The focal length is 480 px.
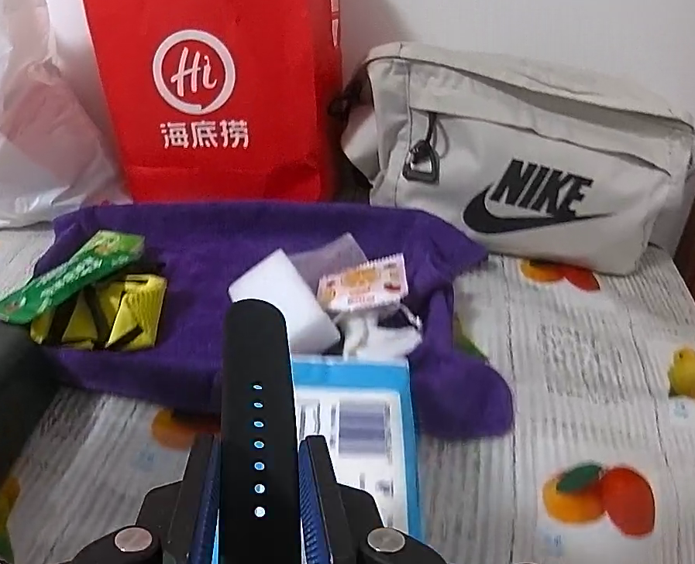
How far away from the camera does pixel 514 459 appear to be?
0.891 ft

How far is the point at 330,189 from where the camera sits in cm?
48.8

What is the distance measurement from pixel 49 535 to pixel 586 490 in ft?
1.06

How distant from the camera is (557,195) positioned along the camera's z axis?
39.6cm

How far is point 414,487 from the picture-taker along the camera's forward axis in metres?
0.20

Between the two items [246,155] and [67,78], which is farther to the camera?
[67,78]

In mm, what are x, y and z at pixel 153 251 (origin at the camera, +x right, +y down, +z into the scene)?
(-183, -32, 427)

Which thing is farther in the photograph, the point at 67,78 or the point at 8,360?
the point at 67,78

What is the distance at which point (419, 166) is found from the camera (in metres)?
0.42

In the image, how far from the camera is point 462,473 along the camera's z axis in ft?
0.86

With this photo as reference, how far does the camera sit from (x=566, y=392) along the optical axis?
0.32 metres

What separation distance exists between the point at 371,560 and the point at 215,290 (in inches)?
13.13

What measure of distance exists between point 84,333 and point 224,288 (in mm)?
121

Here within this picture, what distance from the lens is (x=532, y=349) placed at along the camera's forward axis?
350 millimetres

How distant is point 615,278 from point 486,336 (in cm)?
19.6

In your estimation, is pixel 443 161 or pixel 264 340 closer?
pixel 264 340

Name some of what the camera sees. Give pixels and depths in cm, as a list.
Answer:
- black watch strap (258, 483): 10.8 cm
- small sachet (362, 282): 34.2 cm
- blue box (359, 421): 21.9 cm
- white sponge (281, 285): 31.8 cm

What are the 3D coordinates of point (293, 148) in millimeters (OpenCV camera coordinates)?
(-48, -127, 437)
